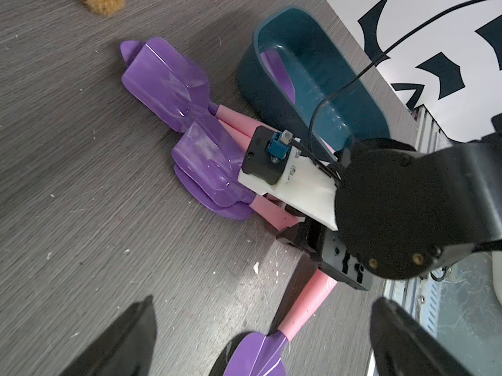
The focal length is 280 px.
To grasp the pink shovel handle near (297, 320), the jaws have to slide right.
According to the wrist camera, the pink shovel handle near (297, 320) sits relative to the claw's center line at 18.1 centimetres down.
